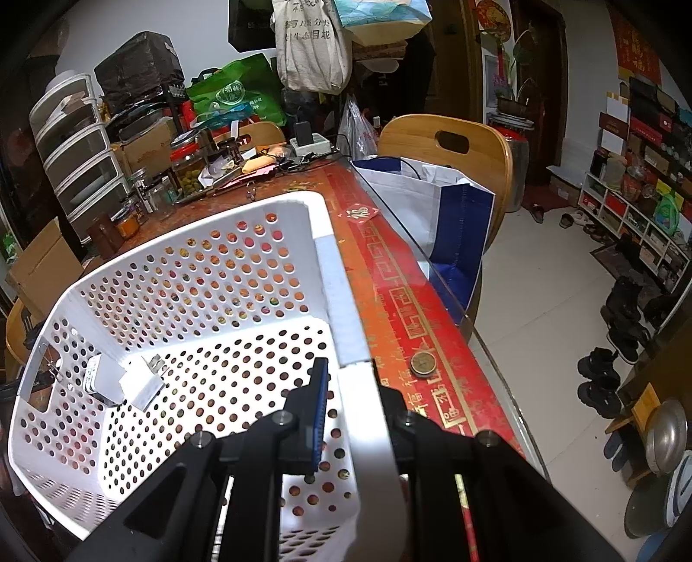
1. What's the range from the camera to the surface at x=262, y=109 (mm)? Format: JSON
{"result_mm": 895}
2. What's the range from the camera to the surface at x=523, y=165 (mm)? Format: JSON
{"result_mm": 1532}
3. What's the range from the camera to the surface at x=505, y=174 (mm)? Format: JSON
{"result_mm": 373}
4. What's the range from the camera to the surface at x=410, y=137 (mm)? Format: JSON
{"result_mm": 586}
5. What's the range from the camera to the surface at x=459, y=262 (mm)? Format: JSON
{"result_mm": 544}
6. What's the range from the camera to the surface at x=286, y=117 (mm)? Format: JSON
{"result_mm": 985}
